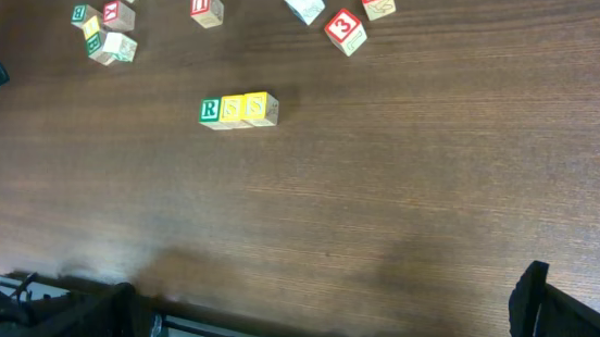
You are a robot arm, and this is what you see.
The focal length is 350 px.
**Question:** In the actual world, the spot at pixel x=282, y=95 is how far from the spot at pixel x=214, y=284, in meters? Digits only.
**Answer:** 0.24

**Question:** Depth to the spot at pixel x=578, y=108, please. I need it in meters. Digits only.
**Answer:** 0.30

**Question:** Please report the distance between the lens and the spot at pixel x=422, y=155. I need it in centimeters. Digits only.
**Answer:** 35

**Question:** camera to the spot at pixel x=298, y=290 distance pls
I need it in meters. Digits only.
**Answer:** 0.38

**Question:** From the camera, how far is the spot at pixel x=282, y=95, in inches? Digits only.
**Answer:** 17

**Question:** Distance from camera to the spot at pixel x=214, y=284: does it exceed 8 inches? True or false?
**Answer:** True.

